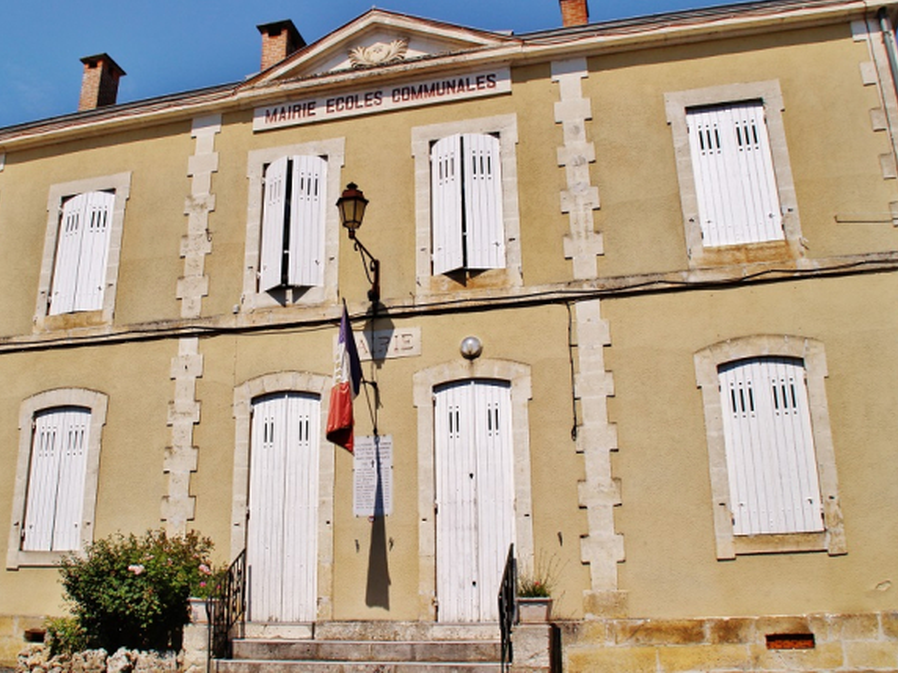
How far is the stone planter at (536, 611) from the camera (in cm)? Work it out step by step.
Edge pixels: (516, 609), (551, 609)
Real span ≈ 28.8 cm
Span in the image = 551 − 516 = 35 px
Focal length ≈ 930 px
Distance from the camera = focal length × real span ÷ span in the image = 930 × 28.8 ÷ 35 = 765.3 cm
